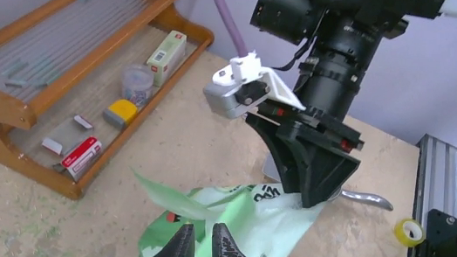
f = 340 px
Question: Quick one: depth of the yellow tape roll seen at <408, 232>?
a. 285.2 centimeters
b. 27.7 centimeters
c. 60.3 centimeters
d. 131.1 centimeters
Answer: c. 60.3 centimeters

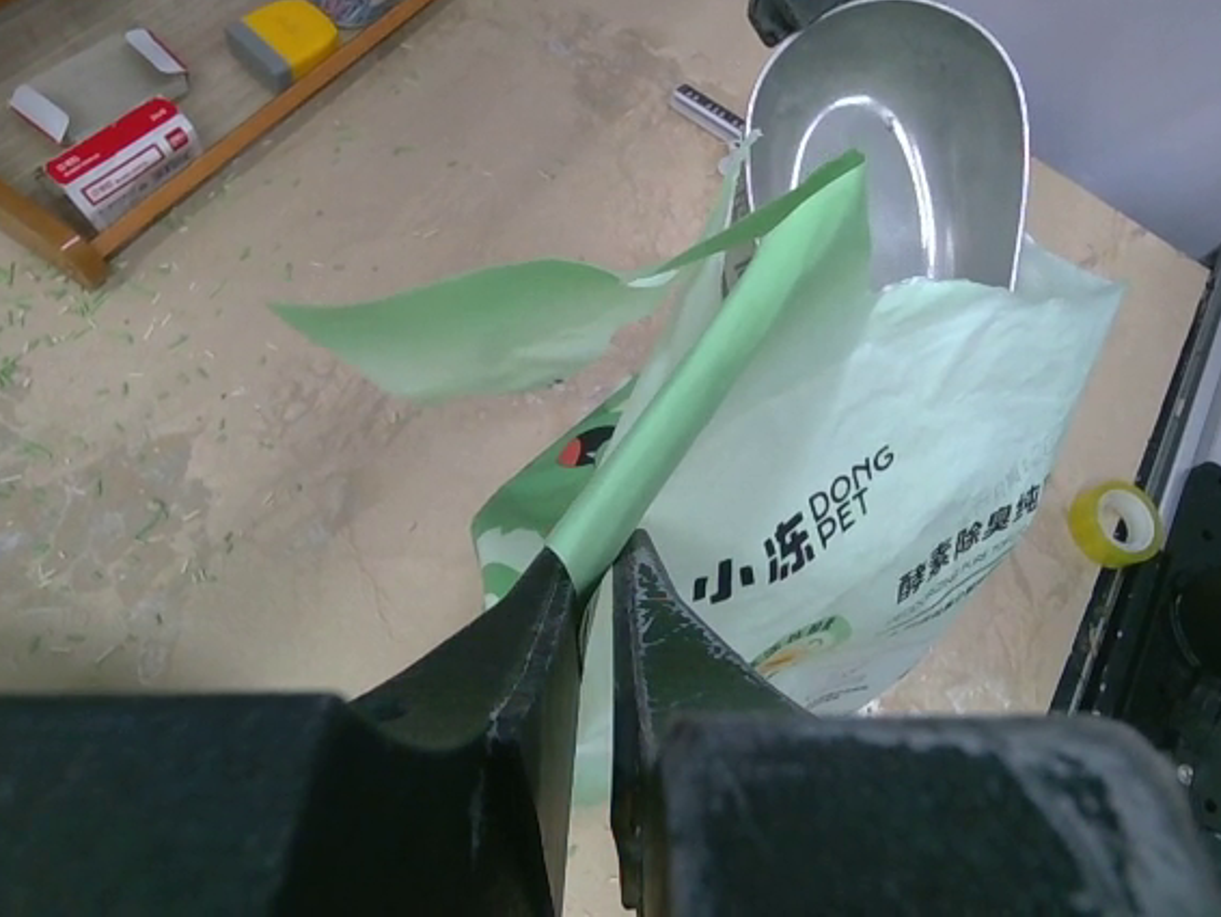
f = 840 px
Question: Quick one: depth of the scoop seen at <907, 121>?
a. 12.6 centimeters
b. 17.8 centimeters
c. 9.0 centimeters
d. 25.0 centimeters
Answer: d. 25.0 centimeters

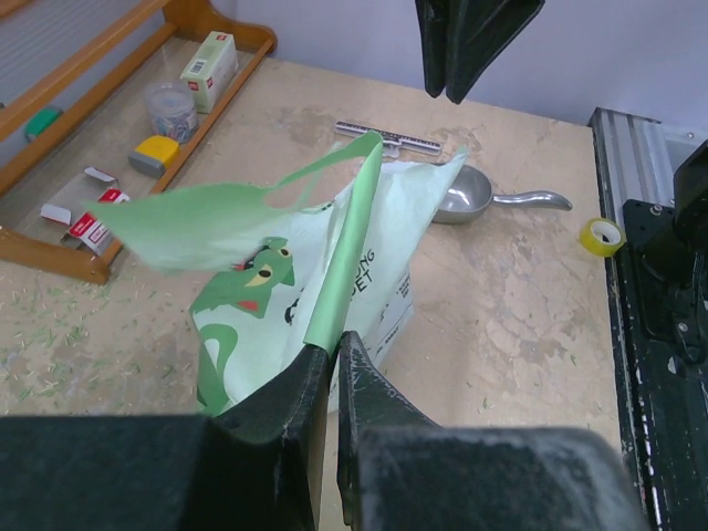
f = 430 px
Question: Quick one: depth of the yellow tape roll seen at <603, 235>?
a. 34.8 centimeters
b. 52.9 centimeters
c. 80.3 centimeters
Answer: b. 52.9 centimeters

